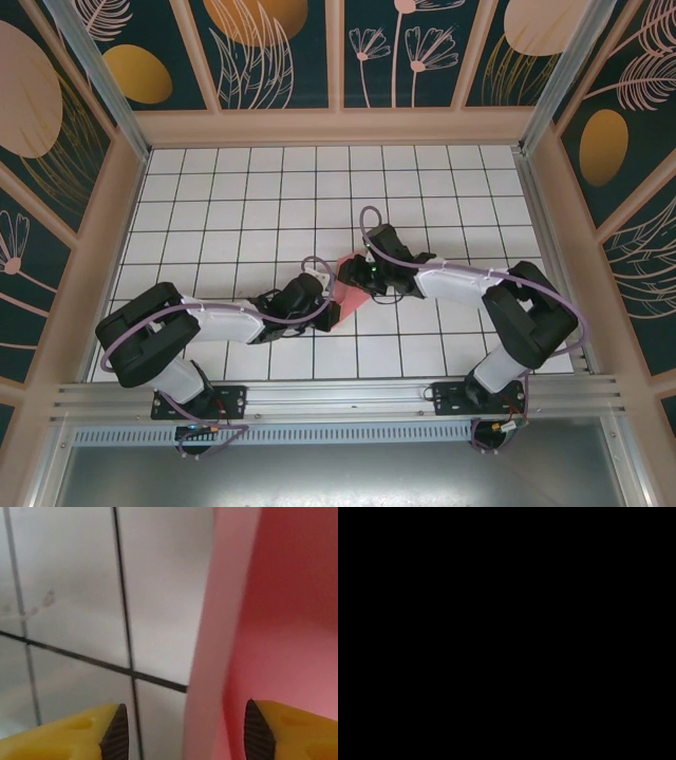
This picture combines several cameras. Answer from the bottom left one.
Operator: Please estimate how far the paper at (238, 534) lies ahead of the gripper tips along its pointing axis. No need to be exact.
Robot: 6 cm
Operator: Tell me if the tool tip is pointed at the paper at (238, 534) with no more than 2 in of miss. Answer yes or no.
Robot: yes
